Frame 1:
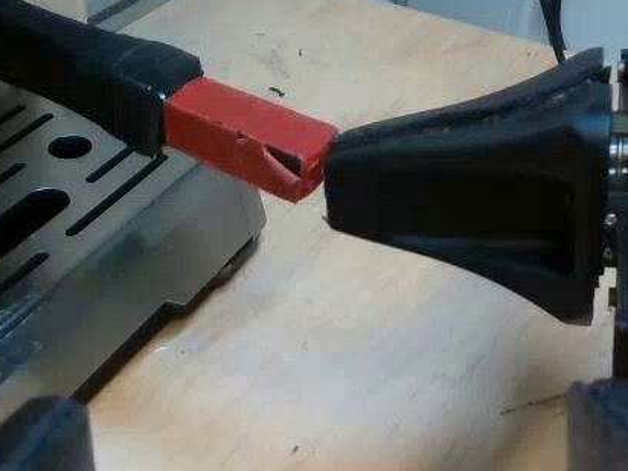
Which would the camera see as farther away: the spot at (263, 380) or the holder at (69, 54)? spot at (263, 380)
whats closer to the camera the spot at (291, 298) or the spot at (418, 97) spot at (291, 298)
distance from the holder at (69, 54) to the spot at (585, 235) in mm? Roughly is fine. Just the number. 150
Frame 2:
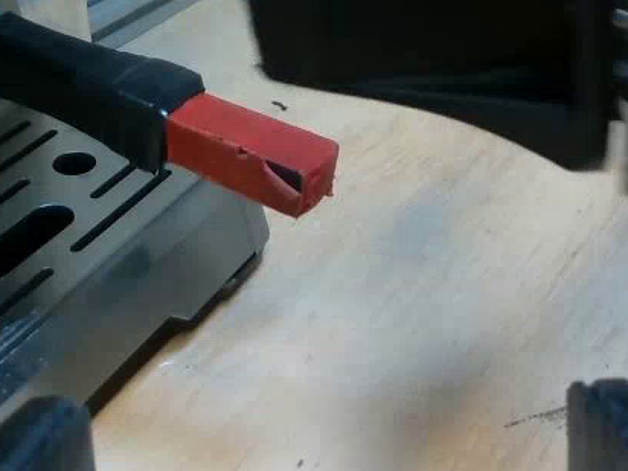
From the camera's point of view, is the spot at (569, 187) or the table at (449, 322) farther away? spot at (569, 187)
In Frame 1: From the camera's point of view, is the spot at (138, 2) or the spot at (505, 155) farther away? spot at (138, 2)
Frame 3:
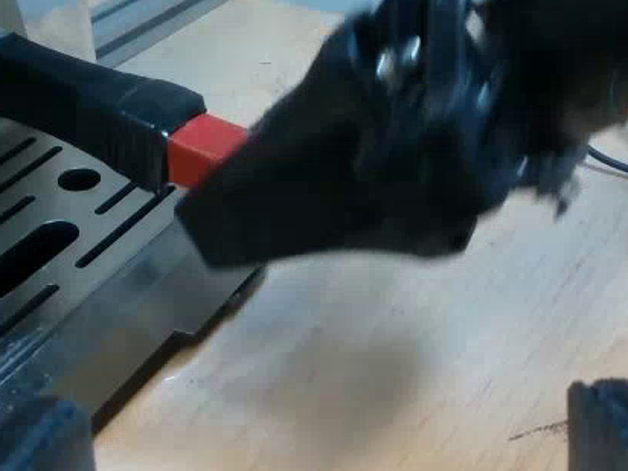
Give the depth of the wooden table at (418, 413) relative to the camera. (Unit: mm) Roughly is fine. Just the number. 385
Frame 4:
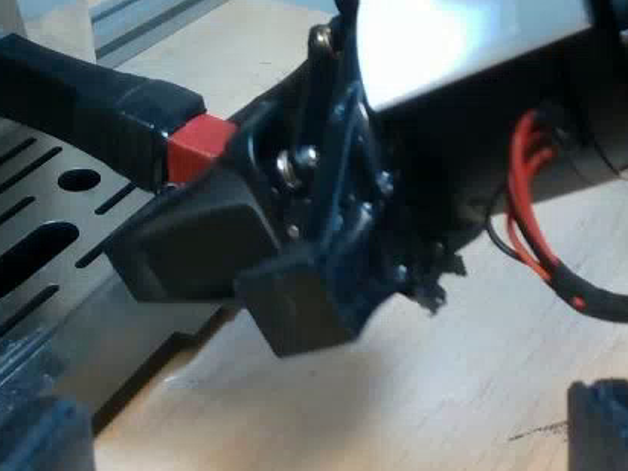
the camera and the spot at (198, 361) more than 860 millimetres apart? Nope
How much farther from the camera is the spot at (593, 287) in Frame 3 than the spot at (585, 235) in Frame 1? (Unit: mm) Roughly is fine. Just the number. 245
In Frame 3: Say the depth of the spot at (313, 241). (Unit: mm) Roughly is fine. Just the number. 230
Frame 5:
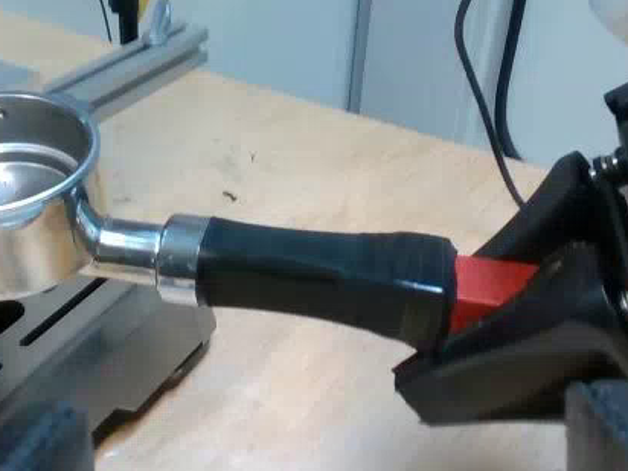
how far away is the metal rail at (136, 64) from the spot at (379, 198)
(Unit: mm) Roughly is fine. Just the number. 223
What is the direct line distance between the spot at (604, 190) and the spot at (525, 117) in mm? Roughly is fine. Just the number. 1121
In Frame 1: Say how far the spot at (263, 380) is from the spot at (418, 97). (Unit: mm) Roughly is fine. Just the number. 261
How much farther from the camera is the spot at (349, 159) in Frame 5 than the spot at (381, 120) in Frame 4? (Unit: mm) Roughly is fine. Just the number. 453
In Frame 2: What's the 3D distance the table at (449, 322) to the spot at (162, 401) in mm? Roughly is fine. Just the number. 136
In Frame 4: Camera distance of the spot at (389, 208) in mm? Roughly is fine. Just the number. 203
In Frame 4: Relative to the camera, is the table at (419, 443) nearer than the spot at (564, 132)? Nope
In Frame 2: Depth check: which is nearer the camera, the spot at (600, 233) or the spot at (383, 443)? spot at (383, 443)
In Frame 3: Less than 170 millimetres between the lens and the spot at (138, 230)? Nope
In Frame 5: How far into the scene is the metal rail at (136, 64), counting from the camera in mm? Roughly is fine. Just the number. 699
